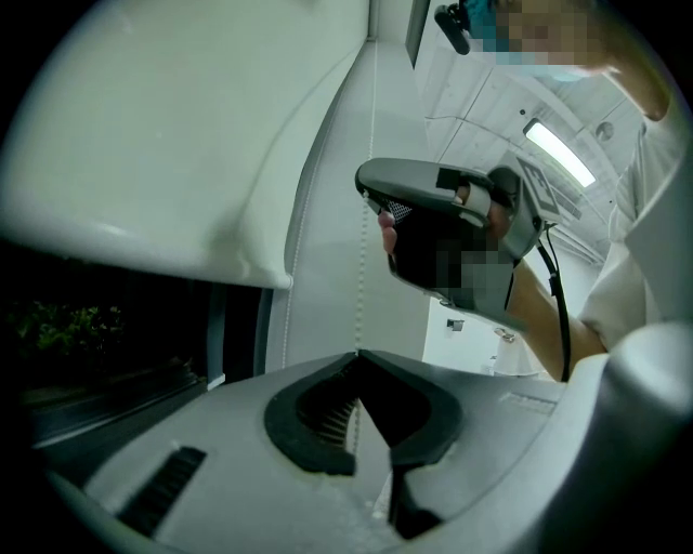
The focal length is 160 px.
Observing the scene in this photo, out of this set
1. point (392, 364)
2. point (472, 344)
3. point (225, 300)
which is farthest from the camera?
point (472, 344)

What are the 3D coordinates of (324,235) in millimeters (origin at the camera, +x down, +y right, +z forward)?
(-60, -37, 235)

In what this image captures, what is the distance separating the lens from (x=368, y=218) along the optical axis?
0.235 meters

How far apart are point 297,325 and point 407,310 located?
0.153 meters

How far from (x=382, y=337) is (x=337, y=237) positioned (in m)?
0.154

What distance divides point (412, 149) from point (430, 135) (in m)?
1.647

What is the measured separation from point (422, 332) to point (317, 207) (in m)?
0.244

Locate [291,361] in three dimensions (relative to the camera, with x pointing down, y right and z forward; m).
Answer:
(0.121, -0.081, 0.205)

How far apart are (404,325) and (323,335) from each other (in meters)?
0.111

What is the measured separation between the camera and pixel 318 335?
0.692 ft

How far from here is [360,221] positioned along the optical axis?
0.238 meters

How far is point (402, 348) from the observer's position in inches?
8.11

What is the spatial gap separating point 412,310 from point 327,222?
177 mm

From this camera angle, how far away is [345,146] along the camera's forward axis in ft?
0.863

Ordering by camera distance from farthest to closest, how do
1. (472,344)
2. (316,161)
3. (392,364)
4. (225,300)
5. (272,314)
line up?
(472,344) → (316,161) → (272,314) → (225,300) → (392,364)

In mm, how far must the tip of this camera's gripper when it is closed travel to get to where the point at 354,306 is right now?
107

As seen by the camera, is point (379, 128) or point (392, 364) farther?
point (379, 128)

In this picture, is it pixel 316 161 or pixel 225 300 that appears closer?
pixel 225 300

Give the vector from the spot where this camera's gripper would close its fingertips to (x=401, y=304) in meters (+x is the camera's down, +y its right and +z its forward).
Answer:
(-0.013, 0.063, 0.106)

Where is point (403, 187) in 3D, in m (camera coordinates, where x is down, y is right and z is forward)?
(-0.059, 0.036, 0.099)

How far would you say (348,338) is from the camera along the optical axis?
0.687 feet

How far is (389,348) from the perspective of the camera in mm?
206

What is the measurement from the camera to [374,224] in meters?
0.234

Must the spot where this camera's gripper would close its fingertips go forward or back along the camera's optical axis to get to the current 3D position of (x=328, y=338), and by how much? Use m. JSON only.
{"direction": "forward", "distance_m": 0.100}

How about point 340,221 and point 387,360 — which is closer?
point 387,360

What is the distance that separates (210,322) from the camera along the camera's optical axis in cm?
14.7

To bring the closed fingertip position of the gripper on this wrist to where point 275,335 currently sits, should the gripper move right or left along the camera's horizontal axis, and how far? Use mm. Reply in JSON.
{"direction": "left", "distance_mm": 113}
